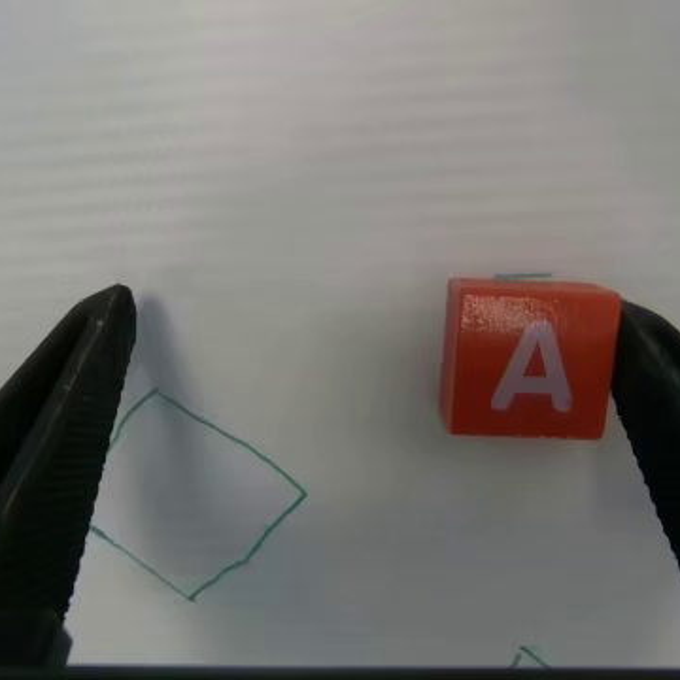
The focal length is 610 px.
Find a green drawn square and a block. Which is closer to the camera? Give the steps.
Green drawn square: pixel (155, 395), depth ≈ 13.6 cm
Block: pixel (533, 329), depth ≈ 11.2 cm
Comparison: 11.2 < 13.6
Closer: block
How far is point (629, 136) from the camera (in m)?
0.12
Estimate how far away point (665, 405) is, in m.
0.10
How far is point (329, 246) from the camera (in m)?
0.13
